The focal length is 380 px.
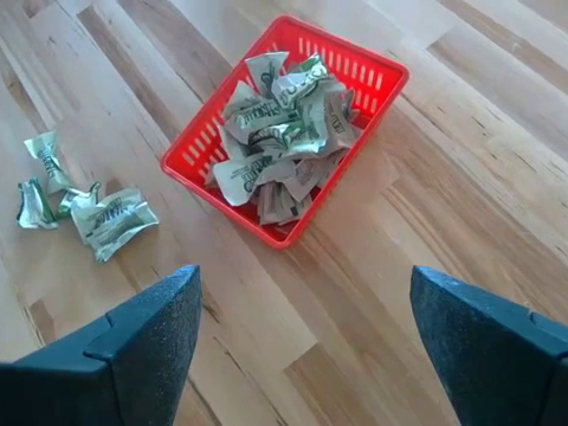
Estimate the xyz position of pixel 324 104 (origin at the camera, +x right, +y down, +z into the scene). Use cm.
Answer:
(2.9, -7.8, 27.7)

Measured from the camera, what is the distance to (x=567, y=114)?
29.8 centimetres

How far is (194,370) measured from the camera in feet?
0.920

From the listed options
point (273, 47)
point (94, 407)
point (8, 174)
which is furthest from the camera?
point (8, 174)

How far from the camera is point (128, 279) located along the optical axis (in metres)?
0.310

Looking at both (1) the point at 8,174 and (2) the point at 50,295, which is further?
(1) the point at 8,174

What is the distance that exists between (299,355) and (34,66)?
0.399 meters

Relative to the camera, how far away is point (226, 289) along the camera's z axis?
29.6cm

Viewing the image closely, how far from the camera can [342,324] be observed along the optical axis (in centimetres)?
27.5

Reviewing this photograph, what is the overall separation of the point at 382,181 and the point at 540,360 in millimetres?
249

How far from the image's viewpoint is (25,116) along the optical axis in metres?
0.382

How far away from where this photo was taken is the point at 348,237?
0.966 feet

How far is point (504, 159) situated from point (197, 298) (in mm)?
279

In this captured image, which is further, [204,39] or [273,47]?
[204,39]

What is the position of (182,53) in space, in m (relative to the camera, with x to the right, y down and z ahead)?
(-0.100, -0.157, 0.377)

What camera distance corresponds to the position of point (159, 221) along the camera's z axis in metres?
0.322

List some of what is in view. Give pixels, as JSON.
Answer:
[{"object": "basket", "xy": [223, 202]}]

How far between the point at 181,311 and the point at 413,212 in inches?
9.45
